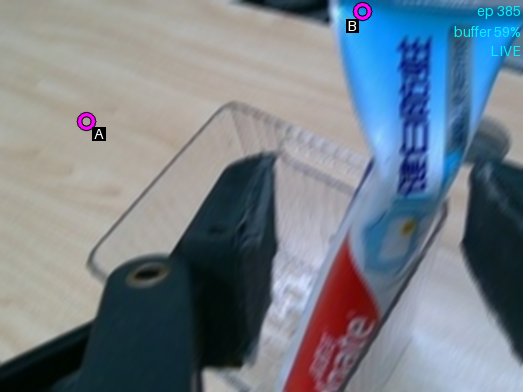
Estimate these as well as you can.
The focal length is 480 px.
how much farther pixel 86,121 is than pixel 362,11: 295 millimeters
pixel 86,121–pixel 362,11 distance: 339 millimeters
